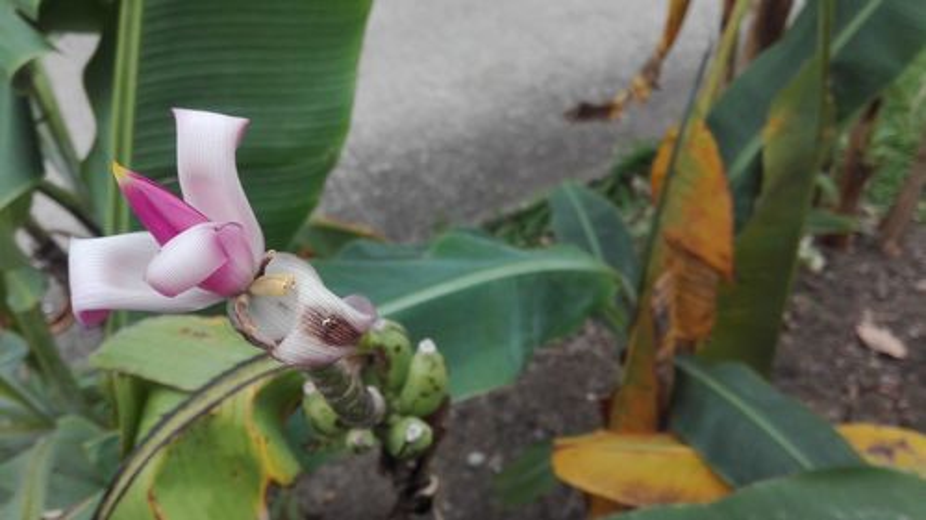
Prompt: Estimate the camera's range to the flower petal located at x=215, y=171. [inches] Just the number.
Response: 28.7

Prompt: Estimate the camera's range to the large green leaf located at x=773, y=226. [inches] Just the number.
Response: 50.1

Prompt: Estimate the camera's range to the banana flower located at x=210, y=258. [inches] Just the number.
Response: 28.1

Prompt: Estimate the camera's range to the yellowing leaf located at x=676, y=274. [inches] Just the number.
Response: 50.7

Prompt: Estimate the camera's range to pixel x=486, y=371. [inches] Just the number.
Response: 47.3

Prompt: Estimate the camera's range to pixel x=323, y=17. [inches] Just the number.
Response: 44.7

